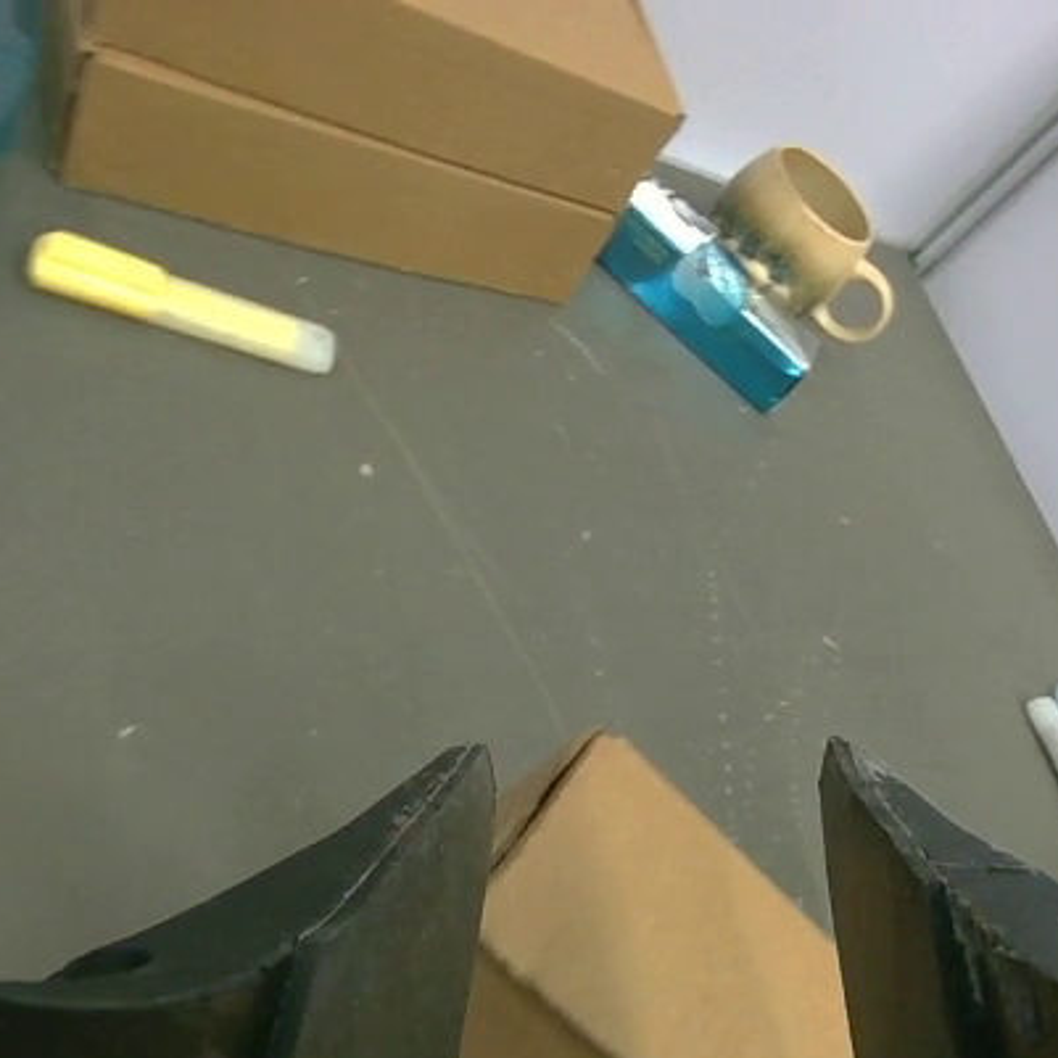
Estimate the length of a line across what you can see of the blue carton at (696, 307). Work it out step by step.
True size ≈ 5.6 cm
Opposite edges: (674, 331), (737, 264)
Apparent size = sqrt((737 - 674)^2 + (331 - 264)^2) = 92 px
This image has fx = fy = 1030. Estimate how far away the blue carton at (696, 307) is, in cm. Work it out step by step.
Depth = focal length * true size / apparent size = 1030 * 5.6 / 92 = 62.7 cm
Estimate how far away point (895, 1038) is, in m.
0.10
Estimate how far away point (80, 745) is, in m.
0.33
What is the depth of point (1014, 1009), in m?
0.07
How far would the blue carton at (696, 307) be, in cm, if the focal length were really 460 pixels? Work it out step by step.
Depth = focal length * true size / apparent size = 460 * 5.6 / 92 = 28.0 cm
